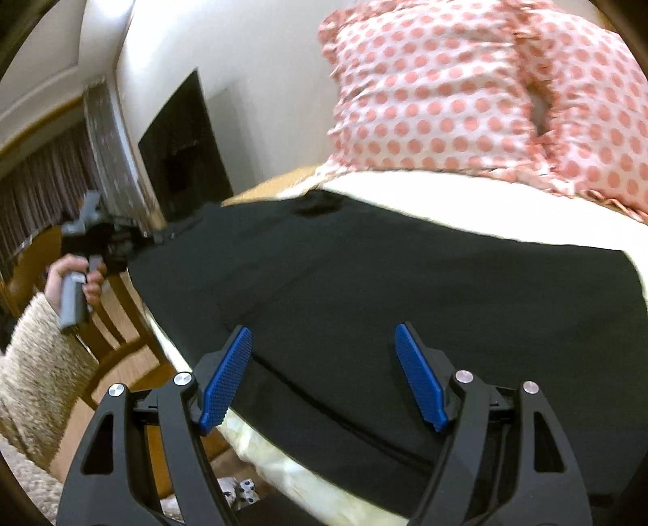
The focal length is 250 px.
> What is the distance between the camera and point 296,402?
109 millimetres
> Give me the depth of point 320,119.
647 millimetres
> Can you tell how far point 420,244 is from the camera?
193 millimetres
> What distance separates point 305,106 from the camera?
646 millimetres
